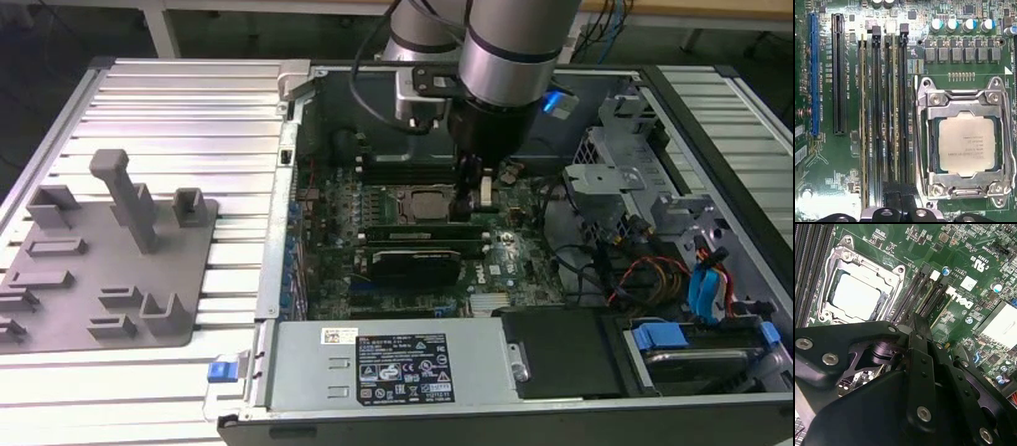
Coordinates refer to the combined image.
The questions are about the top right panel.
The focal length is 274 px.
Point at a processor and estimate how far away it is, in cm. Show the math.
Pixel: (967, 143)
Endpoints: (966, 113), (966, 176)
Apparent size = 176 - 113 = 63 px
Actual size ~ 4.8 cm
Depth = focal length * actual size / apparent size = 274 * 4.8 / 63 = 20.9 cm
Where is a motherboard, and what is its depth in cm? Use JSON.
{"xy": [820, 189], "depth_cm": 20.7}
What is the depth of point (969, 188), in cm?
20.7
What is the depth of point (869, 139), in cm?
20.8
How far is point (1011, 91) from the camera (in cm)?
21.6
